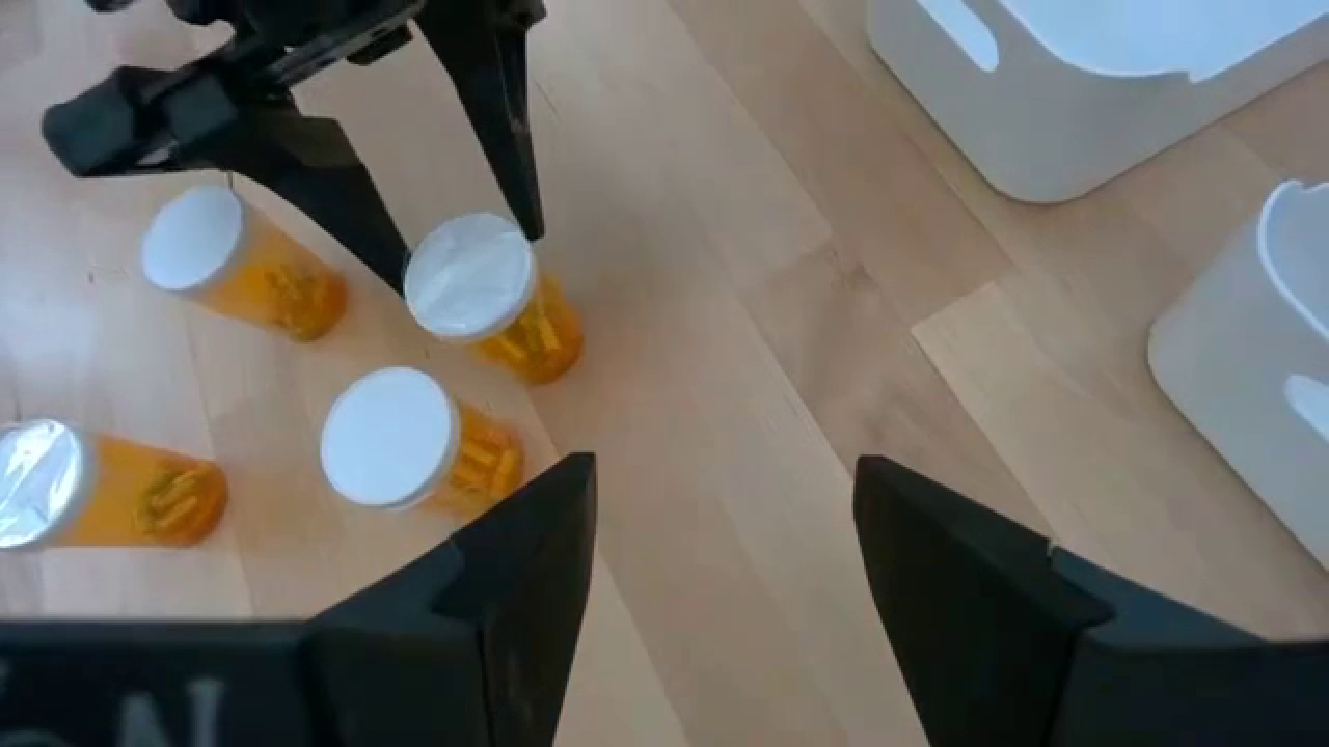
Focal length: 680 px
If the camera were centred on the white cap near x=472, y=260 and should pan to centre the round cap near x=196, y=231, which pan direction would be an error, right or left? Right
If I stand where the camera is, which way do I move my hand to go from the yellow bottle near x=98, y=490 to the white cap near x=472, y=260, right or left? Right
